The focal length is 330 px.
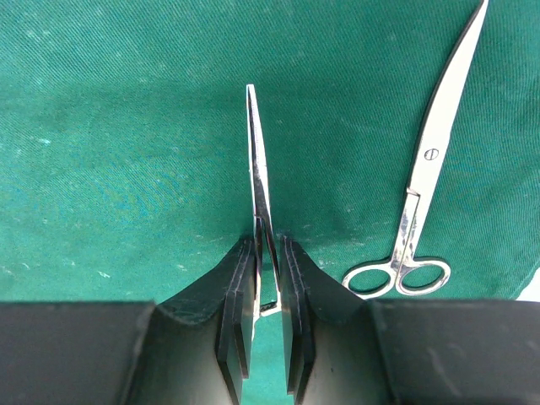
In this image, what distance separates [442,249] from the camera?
14.9 centimetres

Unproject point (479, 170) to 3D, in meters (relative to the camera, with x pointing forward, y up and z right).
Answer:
(0.119, 0.011, 0.077)

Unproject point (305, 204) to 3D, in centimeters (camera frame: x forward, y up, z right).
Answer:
(13.0, -0.1, 1.4)

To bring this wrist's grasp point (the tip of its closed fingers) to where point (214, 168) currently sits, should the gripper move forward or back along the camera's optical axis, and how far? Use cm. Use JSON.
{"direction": "back", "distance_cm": 3.2}

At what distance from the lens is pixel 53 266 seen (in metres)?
0.150

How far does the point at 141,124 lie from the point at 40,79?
3.0cm

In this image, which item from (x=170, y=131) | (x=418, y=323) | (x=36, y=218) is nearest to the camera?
(x=418, y=323)

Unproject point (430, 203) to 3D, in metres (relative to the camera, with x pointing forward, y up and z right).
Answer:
(0.130, -0.001, 0.064)

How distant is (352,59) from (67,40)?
7.8 cm

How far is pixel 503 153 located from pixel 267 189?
84 millimetres

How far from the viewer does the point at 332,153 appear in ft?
0.374

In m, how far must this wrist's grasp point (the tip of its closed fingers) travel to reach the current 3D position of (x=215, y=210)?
0.030

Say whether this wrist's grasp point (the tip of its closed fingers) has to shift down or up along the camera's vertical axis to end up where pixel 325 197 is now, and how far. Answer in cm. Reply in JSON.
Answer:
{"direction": "up", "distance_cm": 2.0}

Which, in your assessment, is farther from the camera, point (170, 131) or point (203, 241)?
point (203, 241)

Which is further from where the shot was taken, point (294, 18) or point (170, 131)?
point (170, 131)

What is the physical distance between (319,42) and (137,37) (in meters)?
0.049

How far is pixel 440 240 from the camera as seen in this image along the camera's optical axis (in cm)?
14.4

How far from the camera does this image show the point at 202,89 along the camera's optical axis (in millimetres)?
99

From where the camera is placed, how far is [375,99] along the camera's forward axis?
10.1cm

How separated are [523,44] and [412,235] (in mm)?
78

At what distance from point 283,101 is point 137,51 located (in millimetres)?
43

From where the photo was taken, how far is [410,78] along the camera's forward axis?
0.318 ft

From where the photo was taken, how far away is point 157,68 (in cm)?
9.4

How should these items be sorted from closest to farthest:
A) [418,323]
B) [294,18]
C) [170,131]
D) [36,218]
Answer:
[418,323] < [294,18] < [170,131] < [36,218]

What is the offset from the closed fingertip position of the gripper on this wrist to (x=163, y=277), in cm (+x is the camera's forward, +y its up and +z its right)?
(0.9, -1.7, -4.7)

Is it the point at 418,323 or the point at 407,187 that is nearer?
the point at 418,323

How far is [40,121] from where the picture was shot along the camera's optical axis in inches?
4.09
